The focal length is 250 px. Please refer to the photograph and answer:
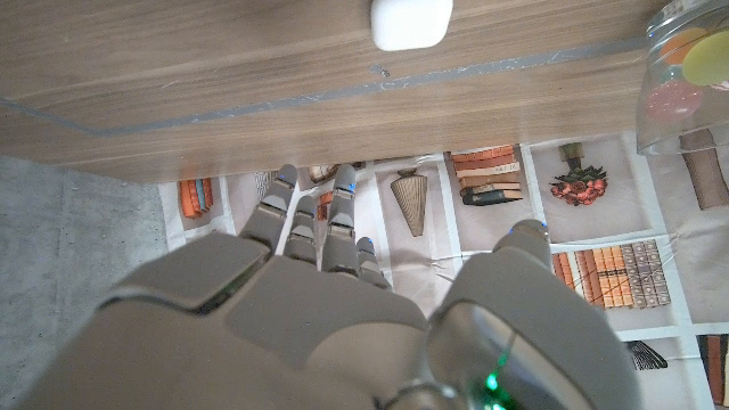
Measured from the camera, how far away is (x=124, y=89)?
27.3 centimetres

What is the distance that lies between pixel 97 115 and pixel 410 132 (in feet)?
1.397

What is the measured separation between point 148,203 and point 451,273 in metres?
0.755

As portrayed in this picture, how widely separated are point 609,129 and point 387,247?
0.462 m

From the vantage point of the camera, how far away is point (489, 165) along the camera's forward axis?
1.712 ft

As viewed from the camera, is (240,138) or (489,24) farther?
(240,138)

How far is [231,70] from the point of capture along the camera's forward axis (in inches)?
9.94

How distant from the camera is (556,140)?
1.630 ft

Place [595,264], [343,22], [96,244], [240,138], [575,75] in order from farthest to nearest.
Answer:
1. [96,244]
2. [595,264]
3. [240,138]
4. [575,75]
5. [343,22]

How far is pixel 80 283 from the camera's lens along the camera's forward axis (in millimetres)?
507

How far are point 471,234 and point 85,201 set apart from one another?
79.7 cm

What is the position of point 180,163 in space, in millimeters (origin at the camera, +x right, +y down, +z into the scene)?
(-375, -93, 503)

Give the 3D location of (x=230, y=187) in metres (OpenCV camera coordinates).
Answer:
(-0.335, -0.059, 0.613)

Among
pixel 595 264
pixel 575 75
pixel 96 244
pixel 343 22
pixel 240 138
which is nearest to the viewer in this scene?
pixel 343 22

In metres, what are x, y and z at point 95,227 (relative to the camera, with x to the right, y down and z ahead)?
(-0.582, 0.026, 0.537)

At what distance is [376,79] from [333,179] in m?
0.319

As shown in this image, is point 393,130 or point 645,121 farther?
point 393,130

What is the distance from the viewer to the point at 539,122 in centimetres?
41.5

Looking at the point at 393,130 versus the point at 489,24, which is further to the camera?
the point at 393,130

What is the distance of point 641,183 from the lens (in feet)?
1.532

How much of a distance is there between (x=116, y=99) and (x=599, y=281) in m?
0.771

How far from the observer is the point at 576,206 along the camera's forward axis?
485mm

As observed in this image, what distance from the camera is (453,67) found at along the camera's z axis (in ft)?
0.881
